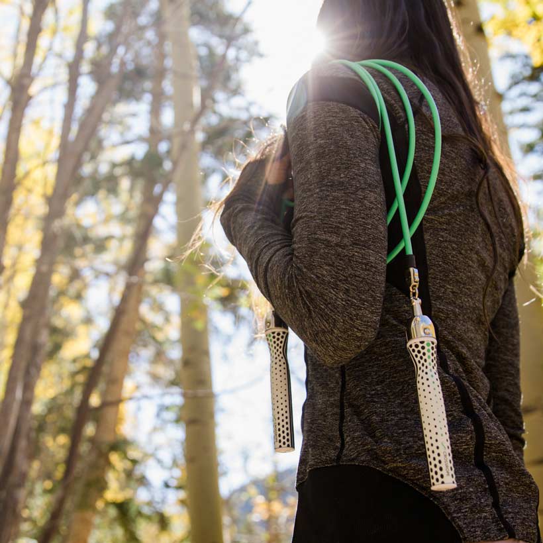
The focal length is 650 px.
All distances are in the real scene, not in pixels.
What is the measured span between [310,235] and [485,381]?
408mm

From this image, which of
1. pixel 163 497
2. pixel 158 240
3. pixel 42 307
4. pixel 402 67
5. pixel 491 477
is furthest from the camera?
pixel 158 240

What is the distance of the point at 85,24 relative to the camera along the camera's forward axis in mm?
2943

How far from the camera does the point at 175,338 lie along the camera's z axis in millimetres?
11094

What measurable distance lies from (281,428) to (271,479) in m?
7.78

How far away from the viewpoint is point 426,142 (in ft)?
3.76

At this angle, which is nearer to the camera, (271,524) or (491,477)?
(491,477)

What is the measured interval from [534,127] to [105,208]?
775cm

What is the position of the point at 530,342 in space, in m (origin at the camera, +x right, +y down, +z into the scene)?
(0.89, 0.24, 2.22)

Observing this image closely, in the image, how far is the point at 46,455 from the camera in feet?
34.0

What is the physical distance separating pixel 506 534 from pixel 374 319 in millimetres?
357

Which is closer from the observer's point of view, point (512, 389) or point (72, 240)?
point (512, 389)

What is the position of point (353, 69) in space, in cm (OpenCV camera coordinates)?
(14, -35, 111)

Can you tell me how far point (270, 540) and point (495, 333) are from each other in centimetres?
1087

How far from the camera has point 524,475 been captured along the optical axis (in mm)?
1012

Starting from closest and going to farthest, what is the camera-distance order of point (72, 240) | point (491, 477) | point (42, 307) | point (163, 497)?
point (491, 477), point (42, 307), point (163, 497), point (72, 240)

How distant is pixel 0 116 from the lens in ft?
9.83

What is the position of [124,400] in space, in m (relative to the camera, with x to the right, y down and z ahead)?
(-0.75, 0.66, 3.29)

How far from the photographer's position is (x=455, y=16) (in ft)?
6.66

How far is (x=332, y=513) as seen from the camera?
0.99 metres

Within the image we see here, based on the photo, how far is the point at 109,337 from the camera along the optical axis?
3.29 m

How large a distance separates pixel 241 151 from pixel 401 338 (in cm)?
331

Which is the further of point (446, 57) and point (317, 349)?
point (446, 57)
